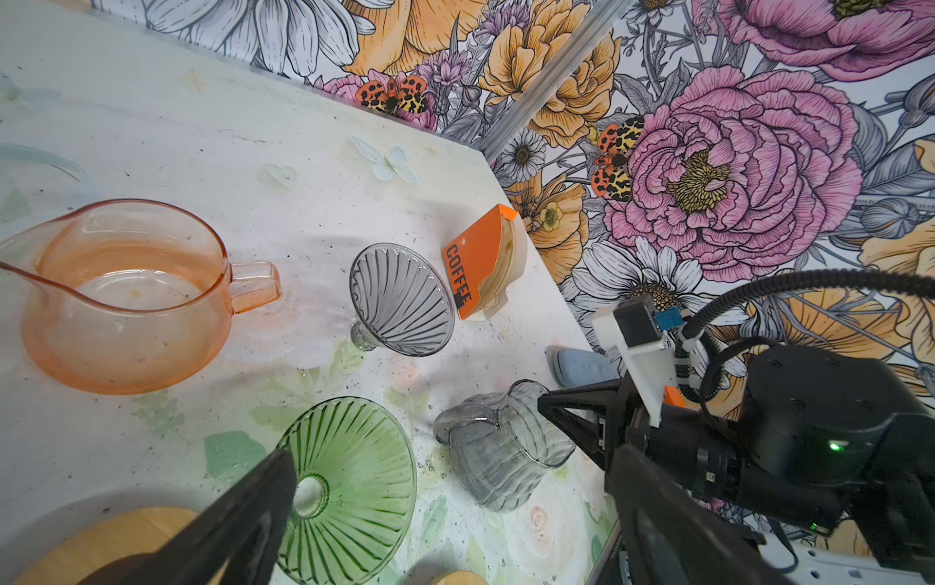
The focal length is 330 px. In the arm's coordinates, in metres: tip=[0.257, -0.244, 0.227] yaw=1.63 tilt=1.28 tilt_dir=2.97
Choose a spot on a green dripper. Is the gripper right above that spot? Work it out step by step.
Green dripper: pixel (348, 485)
Where the gripper would land: (257, 550)
Error right in the image ≈ 0.044 m
Error up in the image ≈ 0.036 m
Image right, in the arm's axes = (cos(yaw), sin(yaw)) = (cos(1.63), sin(1.63)) = (-0.059, 0.998)
Image up, in the arm's axes = (-sin(yaw), cos(yaw)) = (-0.998, -0.059)
Move = error right × image right + error up × image up = 0.044 × (-0.059, 0.998) + 0.036 × (-0.998, -0.059) = (-0.039, 0.042) m
New position = tip + move = (0.257, -0.244) + (-0.039, 0.042) = (0.218, -0.202) m
Distance to move = √((-0.039)² + 0.042²) = 0.057 m
Lined up (within 0.02 m)? 0.057 ≥ 0.02, so no
